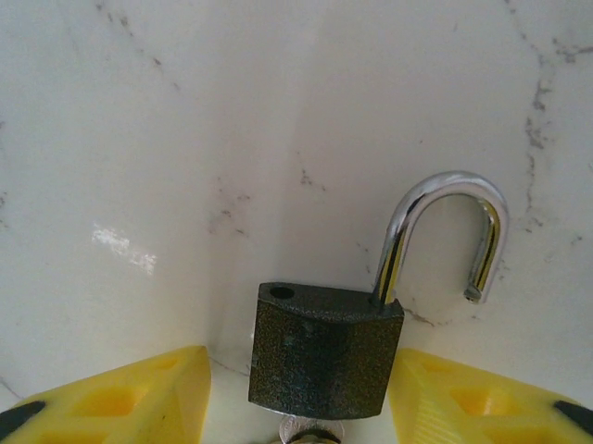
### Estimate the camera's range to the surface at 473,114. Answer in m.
Looking through the camera, the surface at 473,114 is about 0.073 meters away.

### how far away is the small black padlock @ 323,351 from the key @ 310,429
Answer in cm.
The actual distance between the key @ 310,429 and the small black padlock @ 323,351 is close to 3.1 centimeters.

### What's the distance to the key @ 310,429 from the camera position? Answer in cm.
The key @ 310,429 is at a depth of 9.5 centimeters.

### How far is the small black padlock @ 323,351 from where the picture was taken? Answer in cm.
Relative to the camera, the small black padlock @ 323,351 sits at a depth of 7.8 centimeters.

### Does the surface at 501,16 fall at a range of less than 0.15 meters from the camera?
yes

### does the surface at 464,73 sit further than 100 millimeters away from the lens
no

